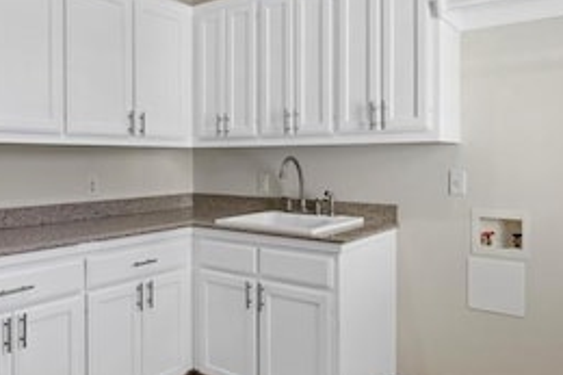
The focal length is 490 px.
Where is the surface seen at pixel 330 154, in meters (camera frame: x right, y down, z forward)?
(0.28, -0.21, 2.97)

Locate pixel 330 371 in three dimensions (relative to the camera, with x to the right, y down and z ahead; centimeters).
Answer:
(21, 84, 234)

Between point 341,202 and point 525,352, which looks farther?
point 341,202

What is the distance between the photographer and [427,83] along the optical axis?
230 cm

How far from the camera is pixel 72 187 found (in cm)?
288

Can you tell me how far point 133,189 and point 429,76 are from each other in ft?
6.55

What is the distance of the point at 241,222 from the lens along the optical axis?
2.86 meters

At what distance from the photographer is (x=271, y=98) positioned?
9.28 feet

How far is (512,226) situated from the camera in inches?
95.3

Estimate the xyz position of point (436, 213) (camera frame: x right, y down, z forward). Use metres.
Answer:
(0.80, 0.12, 2.63)

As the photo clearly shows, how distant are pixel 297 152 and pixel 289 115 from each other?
1.31 ft

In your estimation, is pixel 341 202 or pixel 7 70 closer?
pixel 7 70

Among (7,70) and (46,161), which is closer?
(7,70)

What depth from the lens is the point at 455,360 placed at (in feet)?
8.57

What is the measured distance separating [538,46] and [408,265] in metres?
1.26

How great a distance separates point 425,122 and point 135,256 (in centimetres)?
157

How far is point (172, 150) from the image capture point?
139 inches

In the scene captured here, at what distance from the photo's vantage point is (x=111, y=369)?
7.81ft

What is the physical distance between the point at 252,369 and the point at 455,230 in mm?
1264

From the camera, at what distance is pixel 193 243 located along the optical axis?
9.22ft

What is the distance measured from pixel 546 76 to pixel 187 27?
2.10 meters
